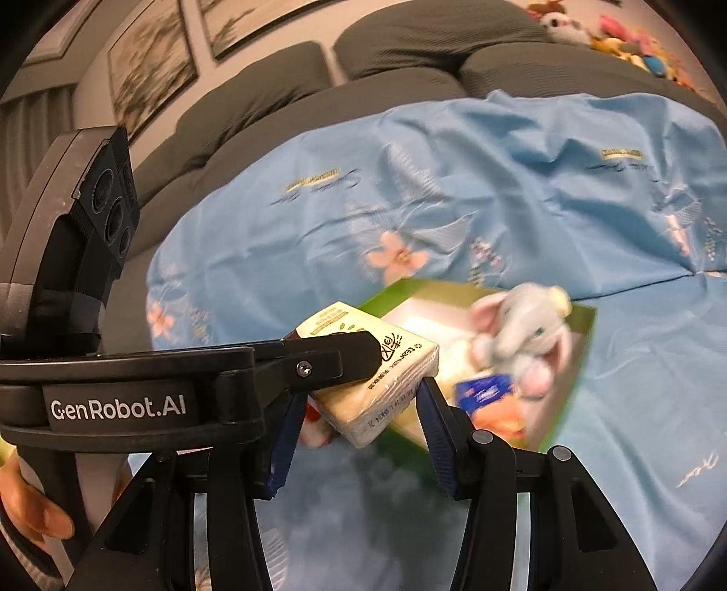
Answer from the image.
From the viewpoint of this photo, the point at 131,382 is 4 cm away.
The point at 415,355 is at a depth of 11 cm.
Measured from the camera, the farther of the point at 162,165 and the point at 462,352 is the point at 162,165.
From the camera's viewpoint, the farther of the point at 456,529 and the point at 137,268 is the point at 137,268.
